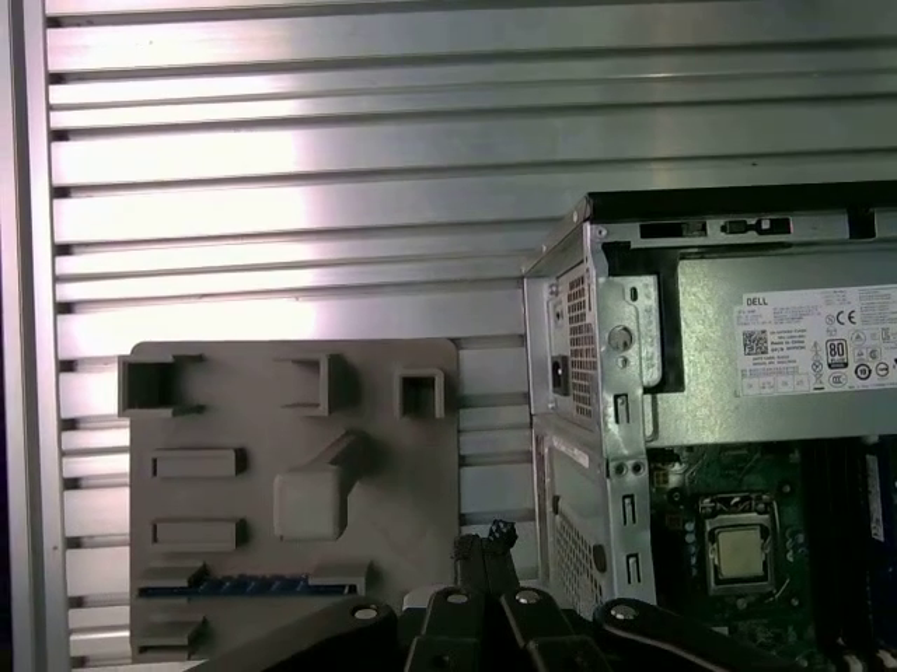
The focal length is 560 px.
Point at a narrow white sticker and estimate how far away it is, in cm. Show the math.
Pixel: (808, 342)
Edge pixels: (815, 291), (820, 391)
Size in pixels = √((820 - 815)² + (391 - 291)²) = 100 px
Actual size ≈ 4.1 cm
Distance from the camera = focal length · actual size / size in pixels = 560 · 4.1 / 100 = 23.0 cm
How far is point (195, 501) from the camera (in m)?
0.365
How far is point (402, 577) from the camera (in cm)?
36.8
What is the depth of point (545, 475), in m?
0.319
